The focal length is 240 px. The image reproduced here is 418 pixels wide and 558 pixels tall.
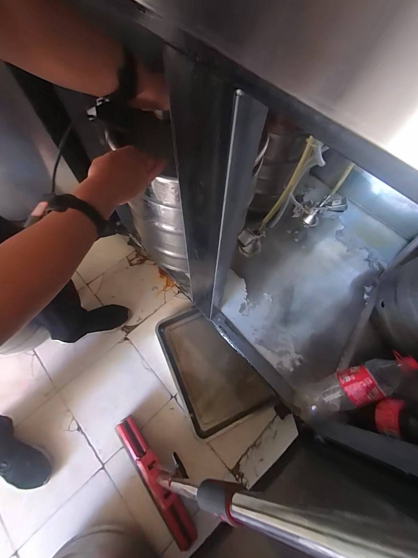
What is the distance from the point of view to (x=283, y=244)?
1.006m

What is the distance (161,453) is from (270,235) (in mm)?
889

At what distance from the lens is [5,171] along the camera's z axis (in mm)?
632

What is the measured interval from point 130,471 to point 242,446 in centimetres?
37.5

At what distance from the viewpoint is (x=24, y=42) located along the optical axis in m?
0.257

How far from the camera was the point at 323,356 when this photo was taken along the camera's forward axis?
817mm

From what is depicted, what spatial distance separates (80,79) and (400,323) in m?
1.022

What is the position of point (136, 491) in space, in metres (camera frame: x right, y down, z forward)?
(-0.255, 0.747, 0.874)

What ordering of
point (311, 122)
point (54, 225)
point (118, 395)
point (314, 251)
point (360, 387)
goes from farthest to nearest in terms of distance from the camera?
point (314, 251)
point (118, 395)
point (360, 387)
point (54, 225)
point (311, 122)

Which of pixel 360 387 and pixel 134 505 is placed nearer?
pixel 360 387

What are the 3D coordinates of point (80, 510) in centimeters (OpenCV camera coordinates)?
(-40.7, 73.1, 78.7)

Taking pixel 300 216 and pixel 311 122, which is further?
pixel 300 216

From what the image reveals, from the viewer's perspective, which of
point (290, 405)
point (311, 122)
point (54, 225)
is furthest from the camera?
point (290, 405)

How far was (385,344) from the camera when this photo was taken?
0.786 m

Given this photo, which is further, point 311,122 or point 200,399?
point 200,399

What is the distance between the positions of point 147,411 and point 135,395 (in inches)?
2.76

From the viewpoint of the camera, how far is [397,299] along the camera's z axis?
2.500ft

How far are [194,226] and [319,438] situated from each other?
72.2 centimetres

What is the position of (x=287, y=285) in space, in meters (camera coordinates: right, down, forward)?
(0.305, 0.024, 0.931)

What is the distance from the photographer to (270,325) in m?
0.859

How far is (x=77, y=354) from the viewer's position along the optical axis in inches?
37.26

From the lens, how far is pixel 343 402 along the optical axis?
653mm

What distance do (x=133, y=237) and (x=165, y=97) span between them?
62.7cm
